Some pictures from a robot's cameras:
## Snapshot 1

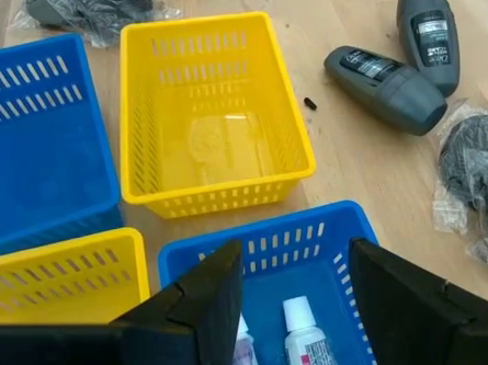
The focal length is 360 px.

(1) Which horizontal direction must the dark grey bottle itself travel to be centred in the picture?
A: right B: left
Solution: B: left
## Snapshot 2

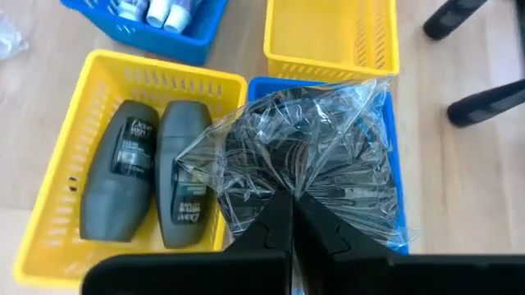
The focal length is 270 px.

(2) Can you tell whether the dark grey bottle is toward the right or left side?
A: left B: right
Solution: A: left
